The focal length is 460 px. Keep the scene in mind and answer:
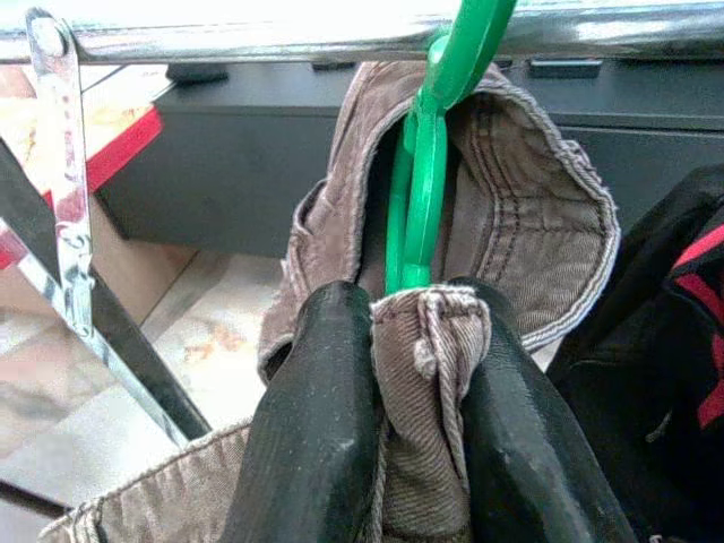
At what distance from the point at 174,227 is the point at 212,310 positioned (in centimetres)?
24.9

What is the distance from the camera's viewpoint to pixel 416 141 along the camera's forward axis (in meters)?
0.096

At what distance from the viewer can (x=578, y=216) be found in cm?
10.4

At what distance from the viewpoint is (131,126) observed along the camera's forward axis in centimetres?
39.3

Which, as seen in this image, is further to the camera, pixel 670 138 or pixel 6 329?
pixel 6 329

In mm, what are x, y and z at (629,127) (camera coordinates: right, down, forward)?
(308, -169, 532)

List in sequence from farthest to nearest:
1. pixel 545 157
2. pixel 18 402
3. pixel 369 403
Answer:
1. pixel 18 402
2. pixel 545 157
3. pixel 369 403

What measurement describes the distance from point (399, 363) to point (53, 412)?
3.692 feet

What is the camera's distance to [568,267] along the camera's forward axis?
10.6cm

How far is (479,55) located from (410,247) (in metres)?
0.041

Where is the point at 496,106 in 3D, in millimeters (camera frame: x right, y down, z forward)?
(28, -35, 97)

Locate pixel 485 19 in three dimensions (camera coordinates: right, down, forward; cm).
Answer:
(1.8, -3.9, 7.0)

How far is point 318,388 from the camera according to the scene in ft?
0.196

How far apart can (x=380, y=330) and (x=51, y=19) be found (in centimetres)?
13.6

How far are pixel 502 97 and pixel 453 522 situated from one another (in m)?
0.078

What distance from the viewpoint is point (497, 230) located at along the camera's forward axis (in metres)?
0.116

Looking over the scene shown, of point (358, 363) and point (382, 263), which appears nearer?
point (358, 363)

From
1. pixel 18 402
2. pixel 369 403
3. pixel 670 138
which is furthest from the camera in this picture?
pixel 18 402

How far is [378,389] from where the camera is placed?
0.063 metres

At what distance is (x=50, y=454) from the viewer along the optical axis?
2.871 feet

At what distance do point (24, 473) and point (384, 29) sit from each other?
3.549 feet

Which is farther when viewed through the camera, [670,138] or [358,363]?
[670,138]

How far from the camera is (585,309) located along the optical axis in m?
0.101
